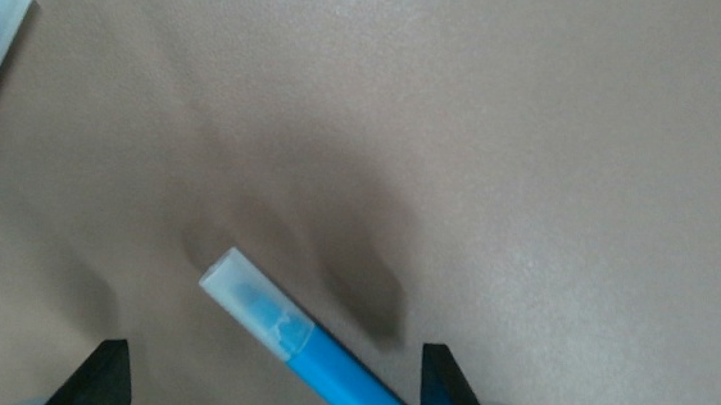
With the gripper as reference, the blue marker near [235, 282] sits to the left.
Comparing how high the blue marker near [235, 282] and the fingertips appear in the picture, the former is higher.
